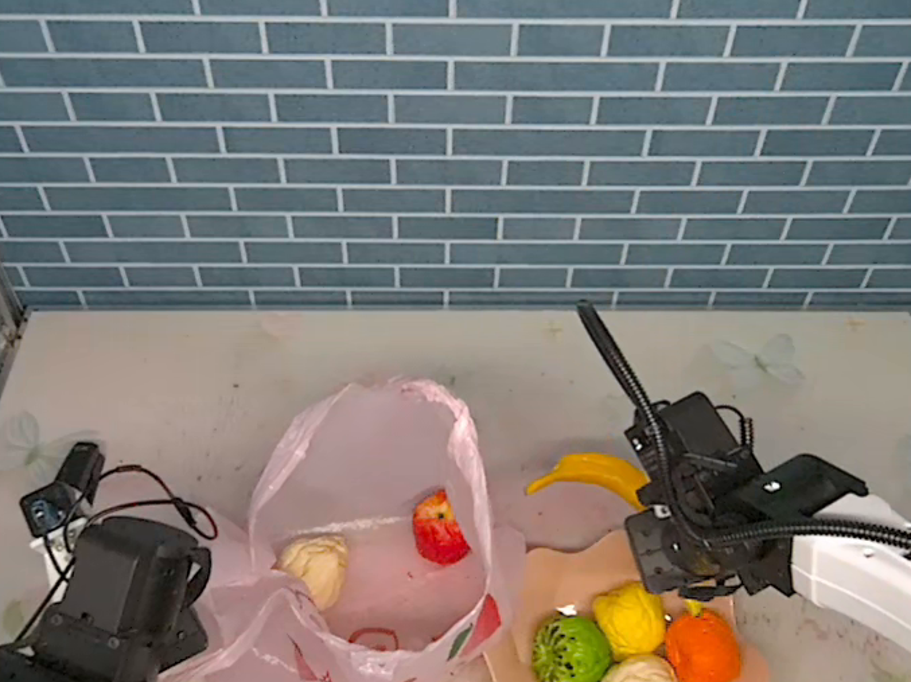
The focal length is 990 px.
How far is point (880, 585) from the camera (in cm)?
55.1
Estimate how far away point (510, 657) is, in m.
0.91
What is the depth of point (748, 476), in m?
0.68
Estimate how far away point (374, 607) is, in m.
0.97
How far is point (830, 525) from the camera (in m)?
0.59
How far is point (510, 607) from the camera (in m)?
0.81
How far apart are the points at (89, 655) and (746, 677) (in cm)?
57.7
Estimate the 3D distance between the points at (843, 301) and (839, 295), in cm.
1.7
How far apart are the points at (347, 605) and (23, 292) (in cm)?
62.6
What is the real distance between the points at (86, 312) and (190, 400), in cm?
23.5
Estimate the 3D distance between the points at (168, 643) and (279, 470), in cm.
20.0
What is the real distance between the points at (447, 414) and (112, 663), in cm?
26.6
